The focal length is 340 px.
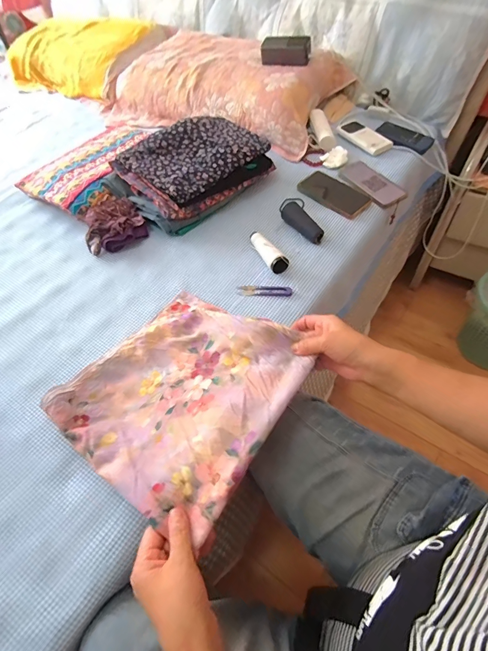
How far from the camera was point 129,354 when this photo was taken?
0.541 meters

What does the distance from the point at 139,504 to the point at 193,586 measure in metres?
0.103

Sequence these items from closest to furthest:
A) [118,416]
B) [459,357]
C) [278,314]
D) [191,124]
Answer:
[118,416]
[278,314]
[191,124]
[459,357]

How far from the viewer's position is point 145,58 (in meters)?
1.004

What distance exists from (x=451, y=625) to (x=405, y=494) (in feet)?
0.699

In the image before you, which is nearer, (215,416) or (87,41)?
(215,416)

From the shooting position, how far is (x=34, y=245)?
0.735m

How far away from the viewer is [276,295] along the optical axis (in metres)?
0.629

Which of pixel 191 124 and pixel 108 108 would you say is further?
pixel 108 108

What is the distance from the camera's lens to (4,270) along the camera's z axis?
2.275 feet

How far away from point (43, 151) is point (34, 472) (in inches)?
35.53

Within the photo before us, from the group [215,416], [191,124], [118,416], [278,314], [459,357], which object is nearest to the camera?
[215,416]

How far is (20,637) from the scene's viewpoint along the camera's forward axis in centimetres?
35.8

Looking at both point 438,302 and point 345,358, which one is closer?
point 345,358

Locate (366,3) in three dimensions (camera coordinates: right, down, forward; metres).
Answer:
(0.326, -0.858, 0.901)

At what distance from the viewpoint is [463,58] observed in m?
0.848

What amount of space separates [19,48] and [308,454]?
165.3 cm

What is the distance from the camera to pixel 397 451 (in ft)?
1.570

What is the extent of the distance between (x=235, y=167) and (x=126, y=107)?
577mm

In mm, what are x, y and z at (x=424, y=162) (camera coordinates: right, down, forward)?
(459, -413, 859)

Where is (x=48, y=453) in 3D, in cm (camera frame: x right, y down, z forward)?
(-27.7, 18.1, 47.8)

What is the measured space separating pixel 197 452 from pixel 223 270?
379 mm

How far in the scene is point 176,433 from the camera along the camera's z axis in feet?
1.428
